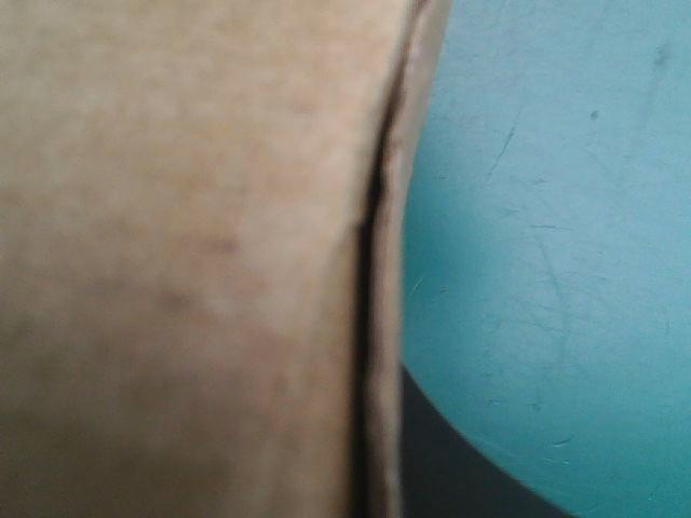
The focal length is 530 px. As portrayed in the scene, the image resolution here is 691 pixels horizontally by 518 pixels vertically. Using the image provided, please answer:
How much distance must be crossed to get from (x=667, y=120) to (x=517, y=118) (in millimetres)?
64

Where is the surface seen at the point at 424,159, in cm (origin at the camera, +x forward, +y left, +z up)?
(25.7, -3.9, 3.6)

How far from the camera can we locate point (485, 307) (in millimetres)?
259

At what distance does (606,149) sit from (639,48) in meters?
0.046

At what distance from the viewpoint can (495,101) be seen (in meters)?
0.250

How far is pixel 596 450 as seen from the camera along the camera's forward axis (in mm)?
259

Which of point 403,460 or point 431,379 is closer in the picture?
point 403,460

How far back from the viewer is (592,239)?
249mm

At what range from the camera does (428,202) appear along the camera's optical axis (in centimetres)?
25.8

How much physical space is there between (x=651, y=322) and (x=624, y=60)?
0.120 m

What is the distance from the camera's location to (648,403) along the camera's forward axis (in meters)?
0.253

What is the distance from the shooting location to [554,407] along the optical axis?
260mm

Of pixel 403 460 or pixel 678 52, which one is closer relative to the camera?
pixel 403 460

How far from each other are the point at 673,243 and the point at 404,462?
0.224m

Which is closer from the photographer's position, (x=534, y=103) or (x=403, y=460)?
(x=403, y=460)

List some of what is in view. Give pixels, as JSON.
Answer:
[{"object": "doubled brown board", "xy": [185, 260]}]

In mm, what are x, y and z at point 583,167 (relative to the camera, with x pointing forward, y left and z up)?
(247, -110, 30)

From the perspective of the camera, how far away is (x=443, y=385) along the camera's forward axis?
26.6 centimetres
